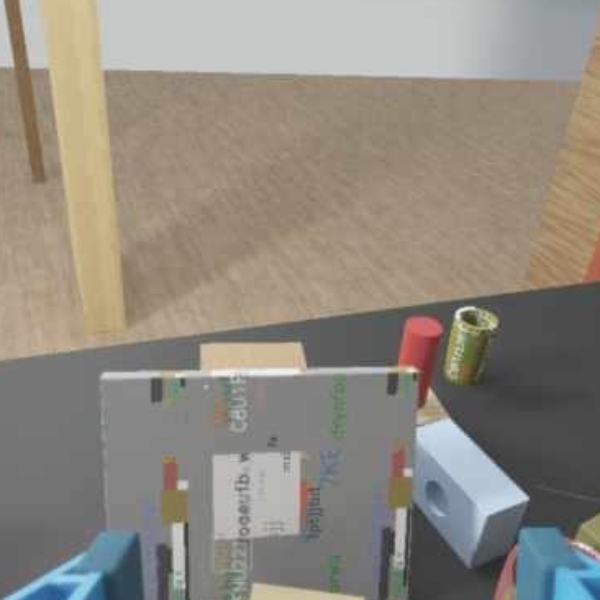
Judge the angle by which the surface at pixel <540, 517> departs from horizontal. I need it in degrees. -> 0°.
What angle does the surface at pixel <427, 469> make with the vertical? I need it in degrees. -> 0°.
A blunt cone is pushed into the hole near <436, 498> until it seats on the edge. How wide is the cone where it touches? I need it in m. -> 0.021 m.
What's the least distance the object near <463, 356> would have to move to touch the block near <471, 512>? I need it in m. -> 0.098 m.
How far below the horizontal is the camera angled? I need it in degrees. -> 29°.
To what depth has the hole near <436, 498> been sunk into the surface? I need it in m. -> 0.003 m.
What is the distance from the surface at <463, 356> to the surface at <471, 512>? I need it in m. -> 0.165 m.
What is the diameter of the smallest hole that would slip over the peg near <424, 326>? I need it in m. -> 0.023 m.
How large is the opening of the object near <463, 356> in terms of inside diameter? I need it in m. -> 0.025 m.
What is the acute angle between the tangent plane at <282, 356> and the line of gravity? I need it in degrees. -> 90°.
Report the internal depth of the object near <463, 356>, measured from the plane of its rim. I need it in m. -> 0.049 m.
